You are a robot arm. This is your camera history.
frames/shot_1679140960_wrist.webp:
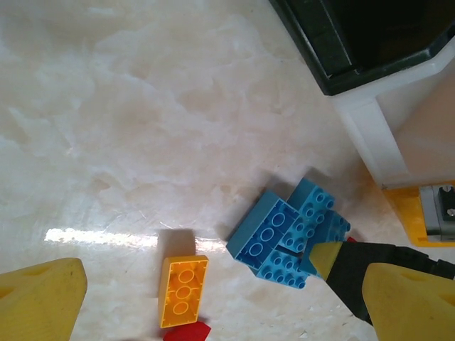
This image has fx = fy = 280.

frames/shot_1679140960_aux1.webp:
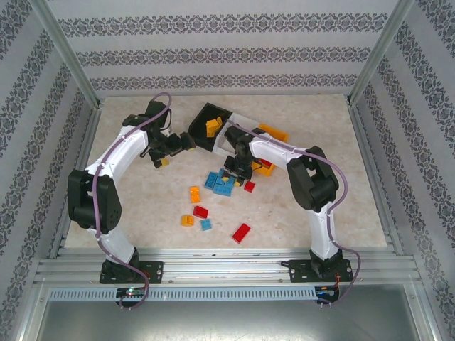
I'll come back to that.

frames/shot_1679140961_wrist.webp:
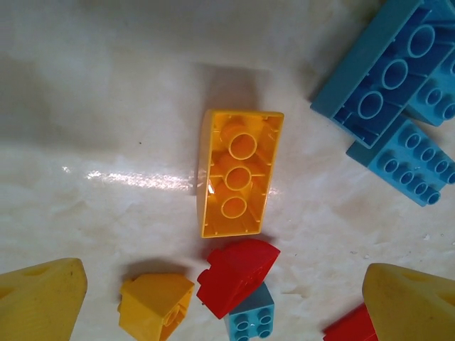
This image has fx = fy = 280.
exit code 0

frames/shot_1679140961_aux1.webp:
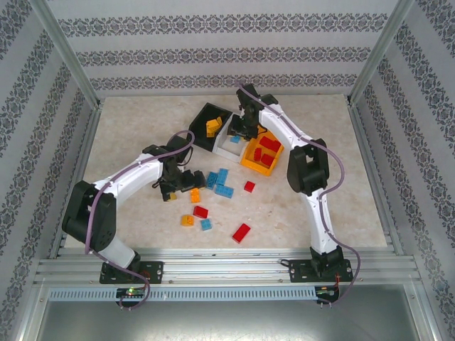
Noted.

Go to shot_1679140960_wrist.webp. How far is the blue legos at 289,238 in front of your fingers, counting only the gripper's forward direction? 13.0 centimetres
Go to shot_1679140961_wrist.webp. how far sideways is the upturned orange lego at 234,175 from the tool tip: right 0.5 centimetres
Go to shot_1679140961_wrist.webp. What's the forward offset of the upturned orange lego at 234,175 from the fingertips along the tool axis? 4.9 centimetres
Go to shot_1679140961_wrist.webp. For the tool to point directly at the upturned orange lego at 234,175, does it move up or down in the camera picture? up
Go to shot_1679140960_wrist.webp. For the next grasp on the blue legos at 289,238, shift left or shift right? right
